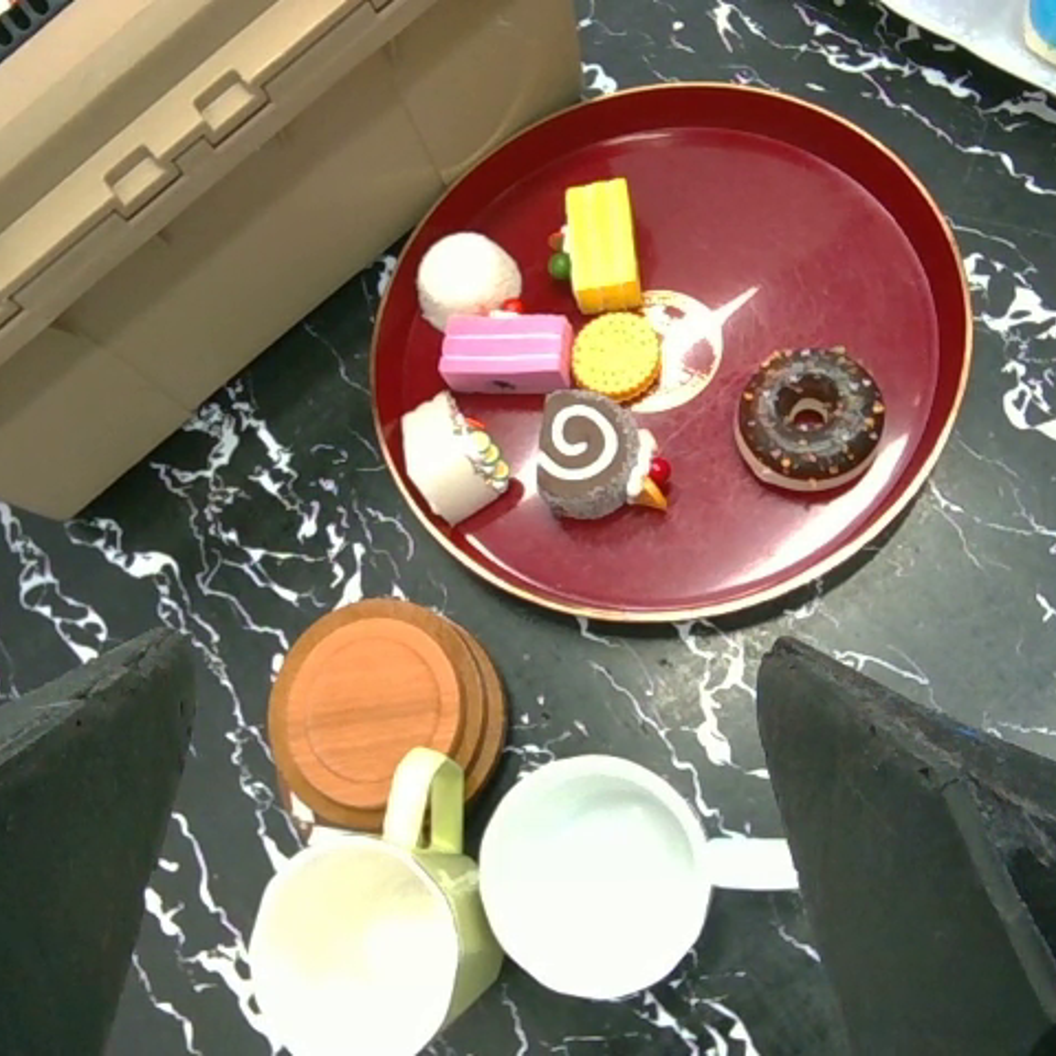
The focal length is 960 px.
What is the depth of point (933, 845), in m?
0.090
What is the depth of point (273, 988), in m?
0.353
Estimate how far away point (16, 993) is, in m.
0.094
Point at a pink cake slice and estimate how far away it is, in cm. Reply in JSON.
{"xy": [507, 350], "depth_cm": 49.4}
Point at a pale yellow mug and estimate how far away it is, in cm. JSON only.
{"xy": [377, 955], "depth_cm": 35.2}
